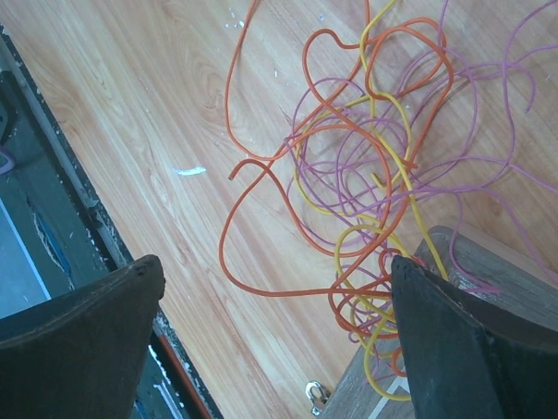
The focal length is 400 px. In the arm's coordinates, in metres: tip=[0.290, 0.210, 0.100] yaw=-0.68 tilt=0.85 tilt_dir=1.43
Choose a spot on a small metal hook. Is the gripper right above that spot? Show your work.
Small metal hook: at (315, 396)
Going straight down, the gripper lands at: (357, 227)
Offset right in the picture ≈ -0.030 m
Offset up in the picture ≈ -0.118 m
Picture right, in the arm's axes = (cos(yaw), sin(yaw)) = (cos(-0.68), sin(-0.68)) = (0.778, -0.629)
Picture up, in the arm's axes = (-sin(yaw), cos(yaw)) = (0.629, 0.778)
Move = offset right · picture right + offset up · picture up = -0.030 · (0.778, -0.629) + (-0.118) · (0.629, 0.778) = (-0.098, -0.073) m
Goal = tip + move = (0.290, 0.210) + (-0.098, -0.073) = (0.192, 0.137) m
Distance to move = √((-0.098)² + (-0.073)²) = 0.122 m
Lined up (within 0.02 m)? 0.122 ≥ 0.02, so no
